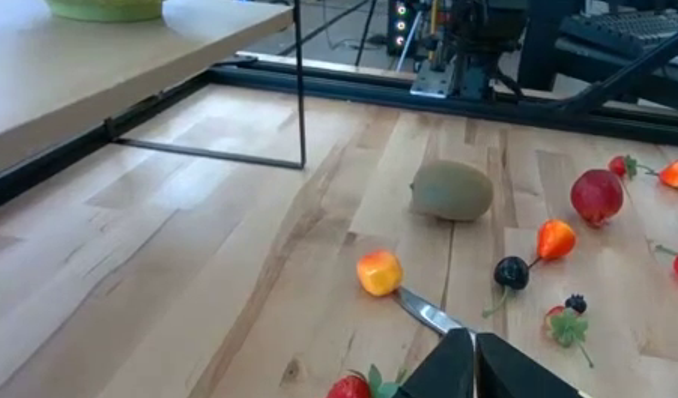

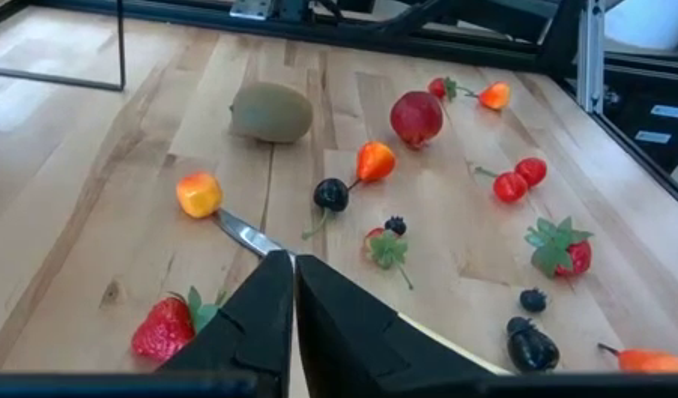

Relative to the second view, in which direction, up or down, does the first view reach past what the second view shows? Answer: Up.
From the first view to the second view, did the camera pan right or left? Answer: Right.
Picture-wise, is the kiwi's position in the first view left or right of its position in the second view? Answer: Right.
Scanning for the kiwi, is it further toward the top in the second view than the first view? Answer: Yes.
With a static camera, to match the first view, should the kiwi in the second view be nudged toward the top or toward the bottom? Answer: Toward the bottom.
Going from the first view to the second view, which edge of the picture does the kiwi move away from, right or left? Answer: Right.
